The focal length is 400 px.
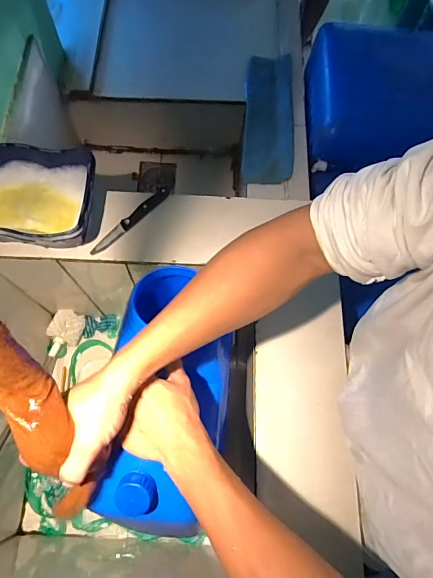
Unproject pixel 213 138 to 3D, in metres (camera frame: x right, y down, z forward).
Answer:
(-0.009, -0.445, 1.176)

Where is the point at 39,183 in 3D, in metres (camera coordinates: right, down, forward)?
(-0.303, -0.181, 0.671)

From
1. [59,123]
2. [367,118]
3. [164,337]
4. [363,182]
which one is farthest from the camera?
[59,123]

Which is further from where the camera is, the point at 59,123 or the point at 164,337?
the point at 59,123

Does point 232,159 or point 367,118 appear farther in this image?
point 232,159

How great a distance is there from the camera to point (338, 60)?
35.17 inches

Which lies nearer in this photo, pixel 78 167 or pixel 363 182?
pixel 363 182

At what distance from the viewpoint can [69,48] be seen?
1064 millimetres

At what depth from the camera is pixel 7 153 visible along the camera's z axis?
0.649 metres

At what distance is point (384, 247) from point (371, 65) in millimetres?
798

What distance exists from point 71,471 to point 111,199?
492mm

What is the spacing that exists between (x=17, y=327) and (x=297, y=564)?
81.5 cm

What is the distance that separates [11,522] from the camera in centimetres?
84.9

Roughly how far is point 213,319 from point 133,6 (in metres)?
1.404

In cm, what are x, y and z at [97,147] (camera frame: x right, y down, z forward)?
(-35.9, -42.7, 119.1)

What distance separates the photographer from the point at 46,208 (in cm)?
64.1

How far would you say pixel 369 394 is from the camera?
1.547ft

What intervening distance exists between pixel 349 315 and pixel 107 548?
0.704 m

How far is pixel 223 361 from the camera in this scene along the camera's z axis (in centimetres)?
55.8

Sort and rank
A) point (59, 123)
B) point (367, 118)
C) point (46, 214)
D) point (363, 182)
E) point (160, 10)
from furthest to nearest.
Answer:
1. point (160, 10)
2. point (59, 123)
3. point (367, 118)
4. point (46, 214)
5. point (363, 182)

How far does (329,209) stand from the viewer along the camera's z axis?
342mm

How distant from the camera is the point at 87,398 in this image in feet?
1.219

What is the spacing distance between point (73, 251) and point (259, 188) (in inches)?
18.40
